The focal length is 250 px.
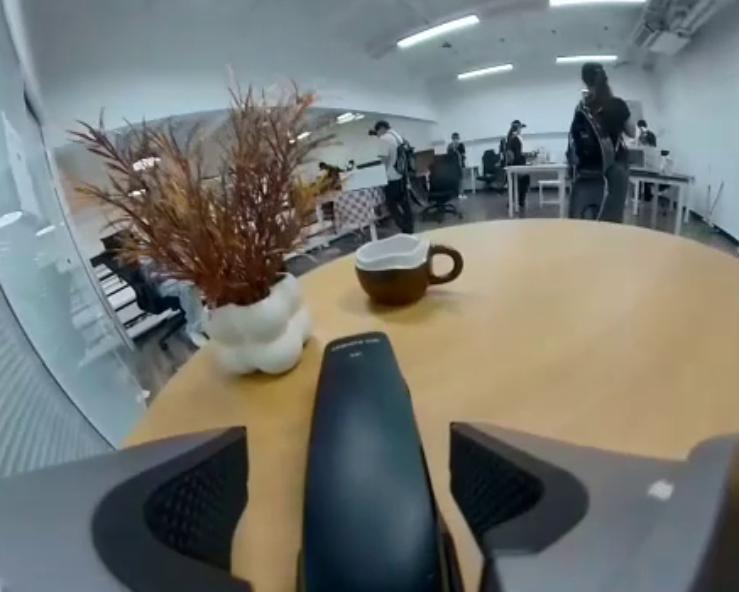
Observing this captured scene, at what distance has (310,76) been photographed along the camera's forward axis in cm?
304.2

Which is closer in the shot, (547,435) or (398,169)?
(547,435)

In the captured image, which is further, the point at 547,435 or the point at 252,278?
the point at 252,278

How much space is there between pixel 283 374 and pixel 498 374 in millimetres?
193

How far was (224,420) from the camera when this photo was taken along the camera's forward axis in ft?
0.620

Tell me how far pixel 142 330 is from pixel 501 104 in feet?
23.251

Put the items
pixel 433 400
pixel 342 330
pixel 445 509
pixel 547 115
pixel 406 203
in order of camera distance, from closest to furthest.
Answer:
1. pixel 445 509
2. pixel 433 400
3. pixel 342 330
4. pixel 406 203
5. pixel 547 115

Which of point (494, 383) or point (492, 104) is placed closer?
point (494, 383)

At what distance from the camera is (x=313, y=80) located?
310.5 cm

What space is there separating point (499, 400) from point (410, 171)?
11.263 feet

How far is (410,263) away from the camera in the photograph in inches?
11.19

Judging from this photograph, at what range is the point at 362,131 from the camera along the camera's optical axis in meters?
4.341

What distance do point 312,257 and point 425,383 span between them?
3.212 metres

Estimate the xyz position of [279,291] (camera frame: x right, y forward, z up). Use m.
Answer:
(-0.080, 0.219, 0.004)

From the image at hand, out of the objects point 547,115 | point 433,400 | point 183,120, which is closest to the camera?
point 433,400

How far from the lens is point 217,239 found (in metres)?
0.166

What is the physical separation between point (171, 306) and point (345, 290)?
195.2 centimetres

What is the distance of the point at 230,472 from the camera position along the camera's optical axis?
0.062 meters

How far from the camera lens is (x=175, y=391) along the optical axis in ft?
0.755

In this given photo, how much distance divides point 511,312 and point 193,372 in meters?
0.370

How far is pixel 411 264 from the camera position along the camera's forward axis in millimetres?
285

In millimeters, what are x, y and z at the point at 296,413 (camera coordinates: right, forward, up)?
(-58, 189, -95)

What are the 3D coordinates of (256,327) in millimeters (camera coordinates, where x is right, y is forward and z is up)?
(-95, 201, -26)
